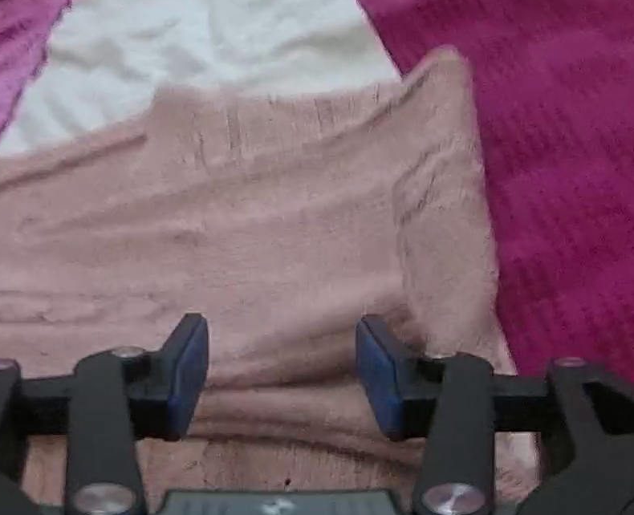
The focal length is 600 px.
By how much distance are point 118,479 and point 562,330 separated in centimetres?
16.0

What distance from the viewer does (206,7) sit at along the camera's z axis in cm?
42.3

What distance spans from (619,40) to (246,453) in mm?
264

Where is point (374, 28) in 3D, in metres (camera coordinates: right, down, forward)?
(0.035, -0.134, 0.333)

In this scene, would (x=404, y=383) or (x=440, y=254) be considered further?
(x=440, y=254)

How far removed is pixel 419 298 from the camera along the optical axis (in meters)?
0.192

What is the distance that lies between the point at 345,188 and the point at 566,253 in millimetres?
96

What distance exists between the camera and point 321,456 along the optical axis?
17.9 cm

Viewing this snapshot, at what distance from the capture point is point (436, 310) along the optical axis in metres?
0.186

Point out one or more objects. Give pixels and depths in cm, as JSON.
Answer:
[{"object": "striped magenta-and-cream blanket", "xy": [631, 138], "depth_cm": 22.7}]

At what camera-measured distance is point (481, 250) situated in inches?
7.62

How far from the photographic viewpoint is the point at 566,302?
0.190 m

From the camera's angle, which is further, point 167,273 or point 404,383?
point 167,273

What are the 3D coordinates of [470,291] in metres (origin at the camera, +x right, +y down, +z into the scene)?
(0.048, 0.011, 0.185)

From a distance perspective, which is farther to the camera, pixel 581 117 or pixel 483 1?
pixel 483 1

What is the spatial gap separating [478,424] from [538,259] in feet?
0.473

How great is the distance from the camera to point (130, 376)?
0.308 feet

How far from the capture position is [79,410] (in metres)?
0.076
